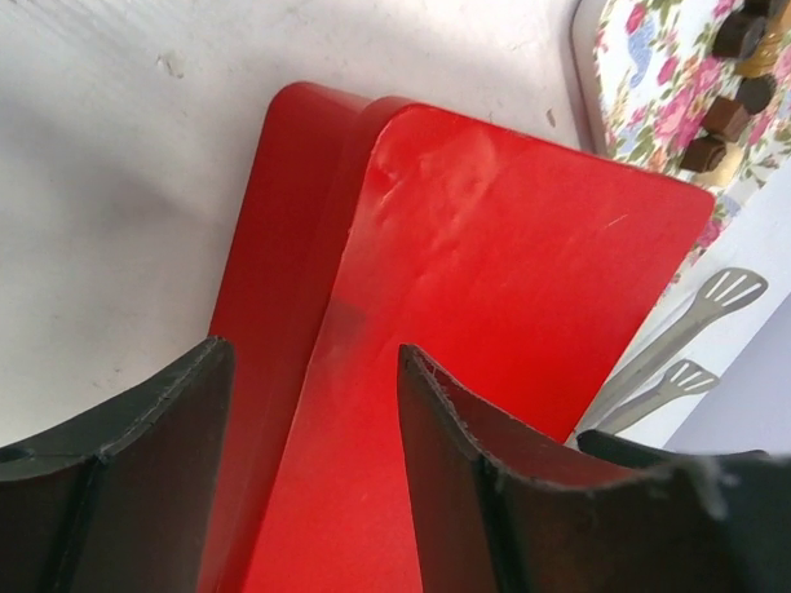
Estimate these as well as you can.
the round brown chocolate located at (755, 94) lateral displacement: Right by 275 millimetres
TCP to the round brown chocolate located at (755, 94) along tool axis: 245 millimetres
